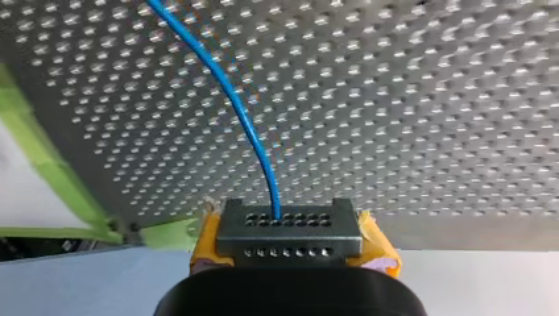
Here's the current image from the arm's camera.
Question: For the log: distance between pixel (x=480, y=121) and pixel (x=264, y=52)? Report lengths in cm. A rough figure will do. Answer in JSON.
Answer: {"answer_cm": 17}

Question: Does pixel (x=94, y=210) lie farther from the camera than pixel (x=193, y=132)? Answer in JSON.
Answer: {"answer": true}

Question: Looking at this photo, is pixel (x=24, y=49) or pixel (x=459, y=215) farther from where the picture was taken? Answer in JSON.
Answer: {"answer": "pixel (x=459, y=215)"}

Question: Depth of pixel (x=162, y=196) from the viewer? Report lengths in cm. A rough figure will do. Answer in JSON.
Answer: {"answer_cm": 43}

